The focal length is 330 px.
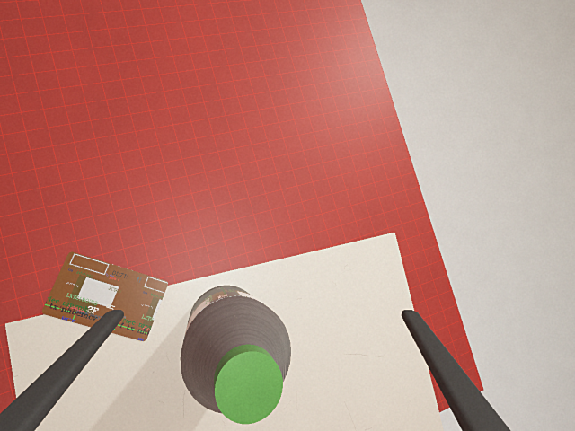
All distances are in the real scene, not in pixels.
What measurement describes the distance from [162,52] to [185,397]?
1.059 ft

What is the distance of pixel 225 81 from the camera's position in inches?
13.40

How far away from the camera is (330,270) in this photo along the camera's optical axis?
1.116 feet

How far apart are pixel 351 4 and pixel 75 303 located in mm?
421

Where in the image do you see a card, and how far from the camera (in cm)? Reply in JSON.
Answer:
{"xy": [104, 292], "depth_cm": 28.7}

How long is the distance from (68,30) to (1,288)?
0.235 metres

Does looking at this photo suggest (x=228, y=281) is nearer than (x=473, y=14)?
Yes

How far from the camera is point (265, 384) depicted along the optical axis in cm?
14.8

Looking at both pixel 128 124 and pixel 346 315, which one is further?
pixel 346 315

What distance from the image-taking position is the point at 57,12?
30.9cm

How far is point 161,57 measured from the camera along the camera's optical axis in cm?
32.7

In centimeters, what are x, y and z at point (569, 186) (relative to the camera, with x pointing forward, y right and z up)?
(152.1, 127.9, 13.3)

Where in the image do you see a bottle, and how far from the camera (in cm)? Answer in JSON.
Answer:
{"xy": [243, 366], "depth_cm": 14.7}

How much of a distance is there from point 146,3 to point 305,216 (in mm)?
264

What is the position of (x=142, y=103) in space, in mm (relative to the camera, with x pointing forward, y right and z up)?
(317, -138, 106)

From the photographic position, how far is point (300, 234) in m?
0.338

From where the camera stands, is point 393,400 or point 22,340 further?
point 393,400

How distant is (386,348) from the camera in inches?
13.54

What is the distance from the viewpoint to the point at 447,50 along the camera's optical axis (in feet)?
4.762
